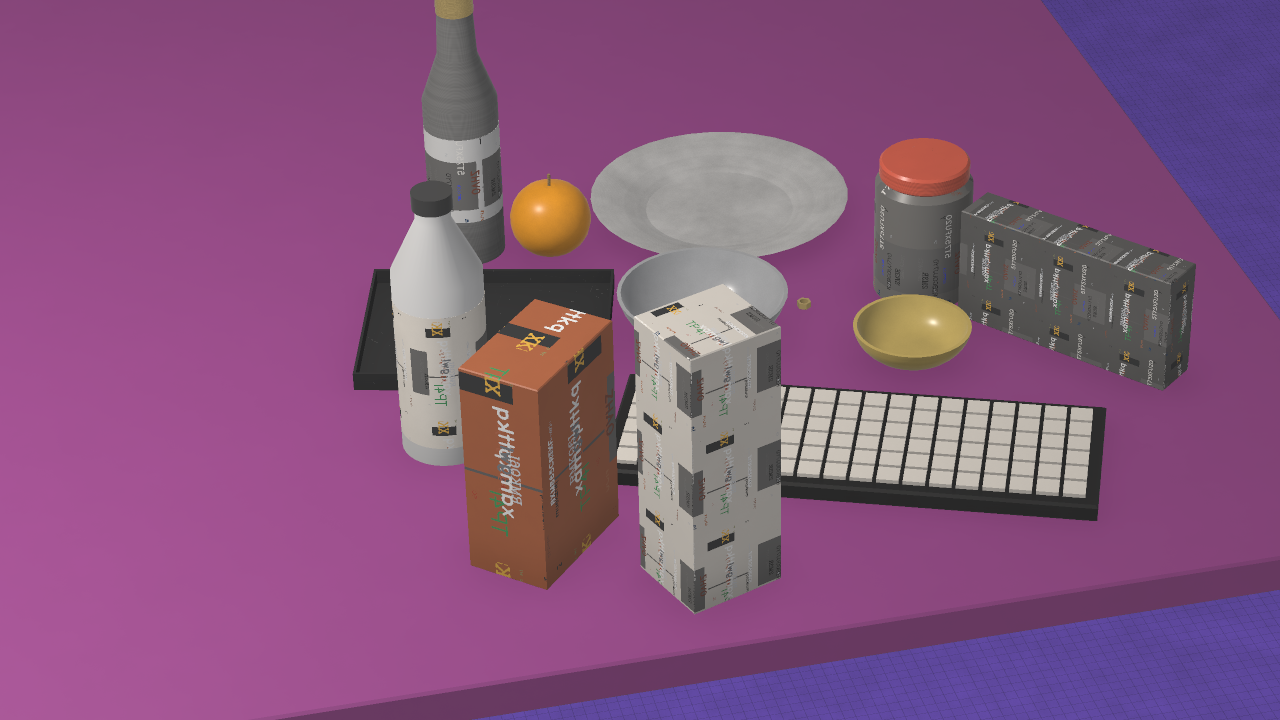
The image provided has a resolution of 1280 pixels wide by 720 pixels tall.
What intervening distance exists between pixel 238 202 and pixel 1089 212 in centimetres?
70.6

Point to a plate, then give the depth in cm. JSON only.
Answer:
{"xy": [719, 194], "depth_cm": 271.4}

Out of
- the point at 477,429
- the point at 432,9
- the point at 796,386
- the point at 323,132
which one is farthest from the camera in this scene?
the point at 432,9

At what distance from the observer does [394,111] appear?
2.858 meters

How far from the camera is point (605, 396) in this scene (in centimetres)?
226.8

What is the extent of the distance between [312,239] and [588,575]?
1.716 feet

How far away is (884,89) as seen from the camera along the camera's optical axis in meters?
2.871

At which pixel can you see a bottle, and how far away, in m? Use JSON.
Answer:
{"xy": [435, 324], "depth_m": 2.330}

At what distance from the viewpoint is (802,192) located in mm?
2706

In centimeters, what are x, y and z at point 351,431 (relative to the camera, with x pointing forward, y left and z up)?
(243.7, 21.5, -5.3)

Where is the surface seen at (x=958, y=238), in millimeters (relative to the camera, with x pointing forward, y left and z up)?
(2527, -246, 94)

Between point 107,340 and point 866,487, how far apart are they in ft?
2.054

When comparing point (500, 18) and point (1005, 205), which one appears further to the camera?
point (500, 18)

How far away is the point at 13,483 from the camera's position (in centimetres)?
239.0

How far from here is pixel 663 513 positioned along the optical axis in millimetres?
2228

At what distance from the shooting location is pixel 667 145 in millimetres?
2762

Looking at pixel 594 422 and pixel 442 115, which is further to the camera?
pixel 442 115

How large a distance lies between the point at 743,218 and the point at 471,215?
23.0 cm

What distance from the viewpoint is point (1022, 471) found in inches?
92.25
